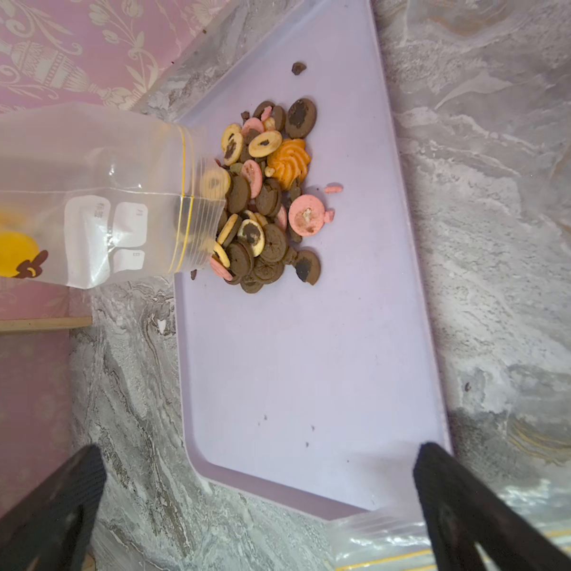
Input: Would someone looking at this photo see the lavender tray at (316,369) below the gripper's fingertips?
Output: No.
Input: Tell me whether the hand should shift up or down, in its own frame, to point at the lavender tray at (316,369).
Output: Move down.
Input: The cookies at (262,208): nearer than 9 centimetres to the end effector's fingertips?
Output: No
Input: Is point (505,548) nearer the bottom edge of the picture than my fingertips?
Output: Yes.
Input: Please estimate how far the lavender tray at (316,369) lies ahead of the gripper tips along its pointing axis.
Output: About 5.4 inches along the axis.
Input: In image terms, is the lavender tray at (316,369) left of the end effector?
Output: No
